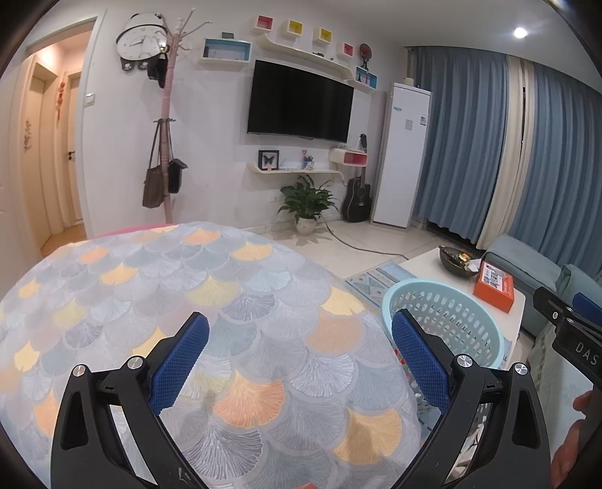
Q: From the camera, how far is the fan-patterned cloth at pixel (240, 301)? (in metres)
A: The fan-patterned cloth at pixel (240, 301) sits about 0.23 m away.
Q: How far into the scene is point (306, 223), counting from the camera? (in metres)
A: I'd estimate 2.06 m.
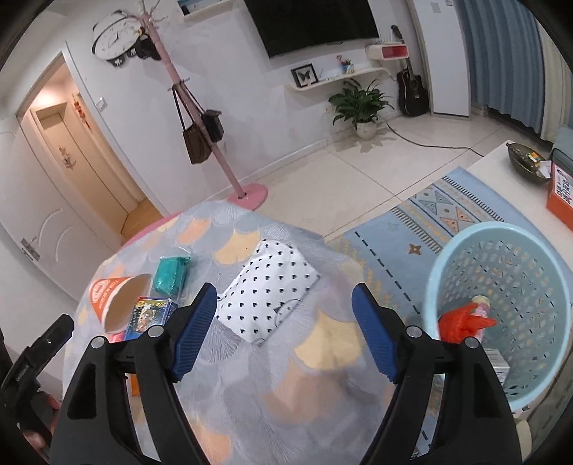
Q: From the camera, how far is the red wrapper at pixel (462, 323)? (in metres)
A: The red wrapper at pixel (462, 323) sits about 0.26 m away.
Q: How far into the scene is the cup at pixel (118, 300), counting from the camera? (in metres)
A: I'd estimate 0.20 m.
